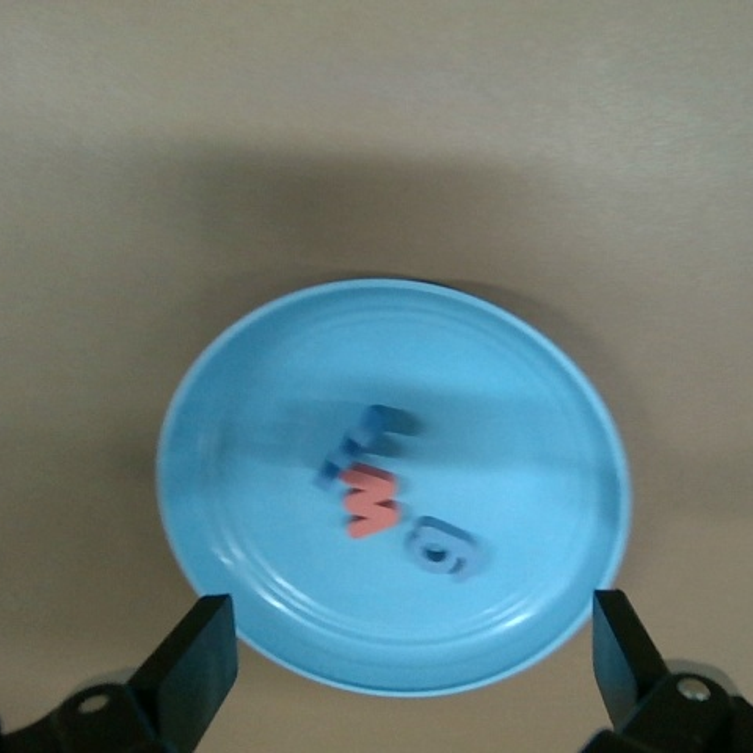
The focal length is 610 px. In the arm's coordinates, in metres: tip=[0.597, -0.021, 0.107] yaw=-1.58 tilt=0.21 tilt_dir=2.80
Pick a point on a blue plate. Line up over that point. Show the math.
Blue plate: at (494, 458)
Where the gripper would land: (444, 440)
Offset right in the picture: about 0.022 m
Offset up in the picture: about -0.009 m
Picture right, in the arm's axes = (cos(yaw), sin(yaw)) = (cos(-1.58), sin(-1.58)) = (-0.009, -1.000)
Picture up, in the arm's axes = (-sin(yaw), cos(yaw)) = (1.000, -0.009)
Move = offset right * picture right + offset up * picture up = 0.022 * (-0.009, -1.000) + (-0.009) * (1.000, -0.009) = (-0.009, -0.022) m
Goal = tip + move = (0.597, -0.021) + (-0.009, -0.022) = (0.588, -0.043) m
Length of the move = sqrt((-0.009)^2 + (-0.022)^2) = 0.024 m
Lined up before moving (within 0.02 m)? 0.024 >= 0.02, so no
